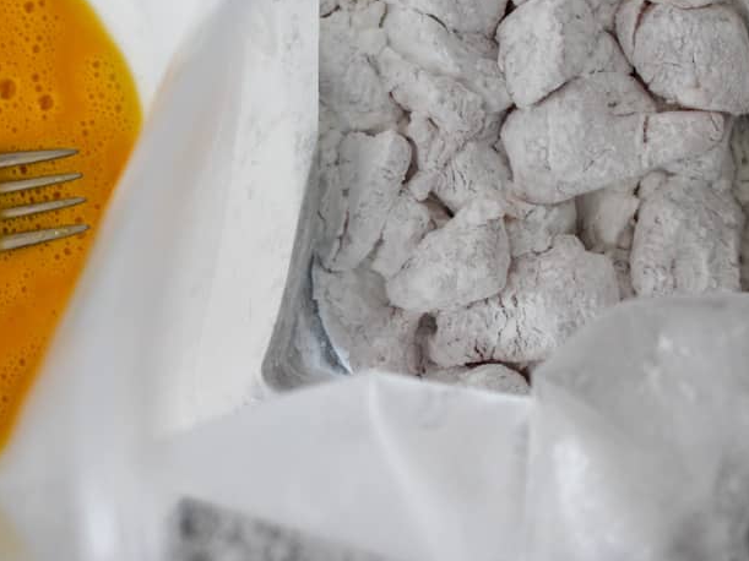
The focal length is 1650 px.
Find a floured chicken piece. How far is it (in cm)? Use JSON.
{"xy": [598, 137], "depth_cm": 34.3}
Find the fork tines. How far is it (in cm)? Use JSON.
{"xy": [37, 206], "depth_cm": 42.6}
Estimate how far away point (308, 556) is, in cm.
29.5
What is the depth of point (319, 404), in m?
0.31
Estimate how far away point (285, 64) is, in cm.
34.4
